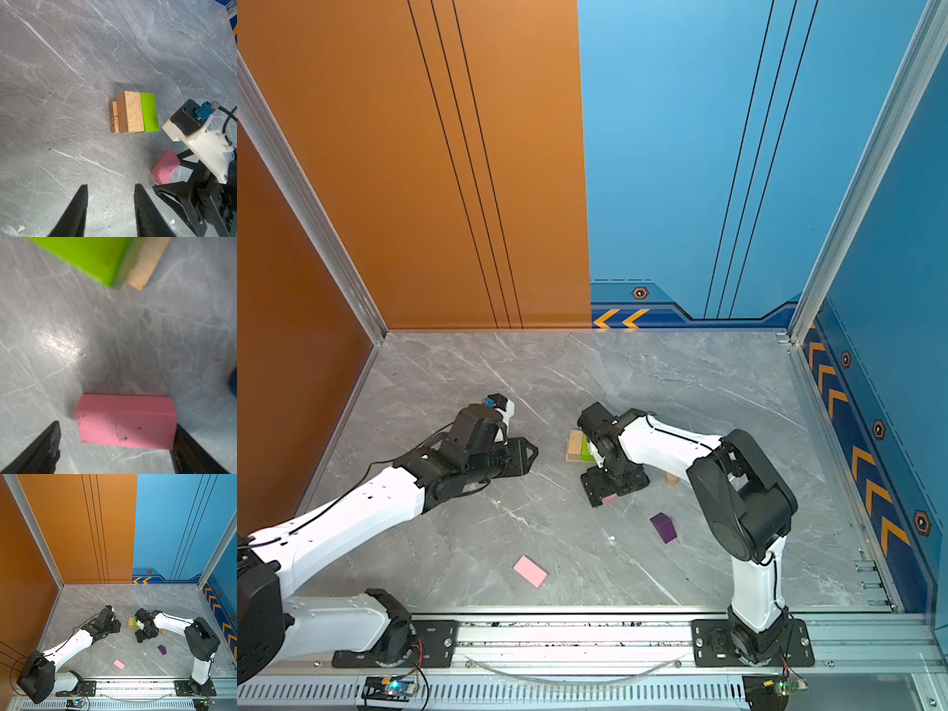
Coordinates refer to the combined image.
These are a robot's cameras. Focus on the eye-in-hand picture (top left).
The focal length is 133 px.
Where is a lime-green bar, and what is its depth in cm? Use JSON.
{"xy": [149, 111], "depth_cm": 21.8}
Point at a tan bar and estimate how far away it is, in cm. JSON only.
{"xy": [131, 111], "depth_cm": 20.4}
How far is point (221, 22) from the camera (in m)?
0.488
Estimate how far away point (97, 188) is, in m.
0.206
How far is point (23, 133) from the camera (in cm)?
17.9
